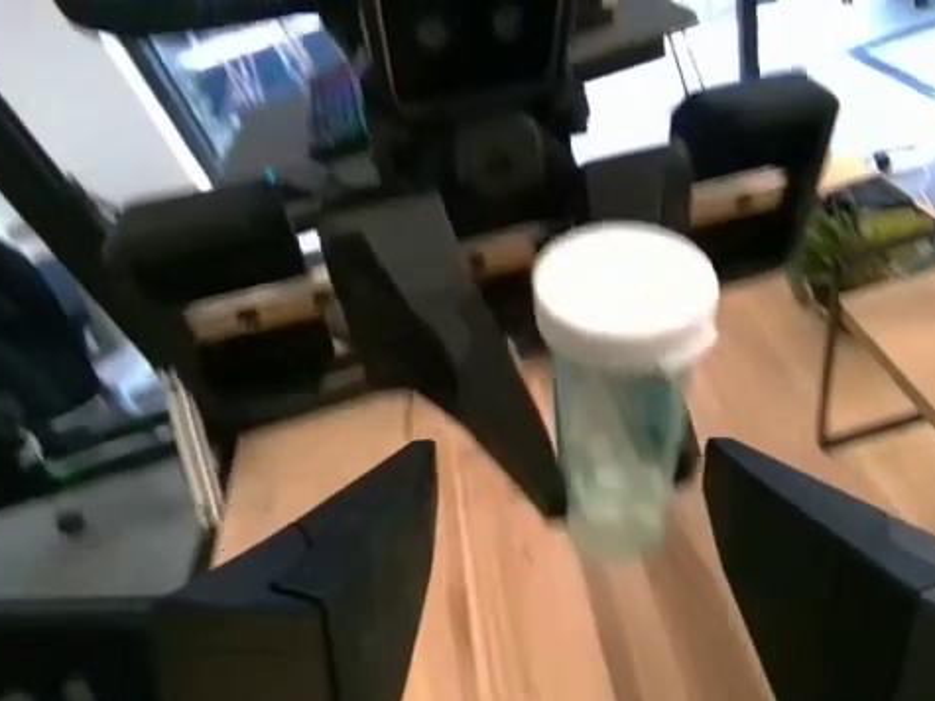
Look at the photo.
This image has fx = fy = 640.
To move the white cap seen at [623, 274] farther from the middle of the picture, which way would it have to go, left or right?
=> right
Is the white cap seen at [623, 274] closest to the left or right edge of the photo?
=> right
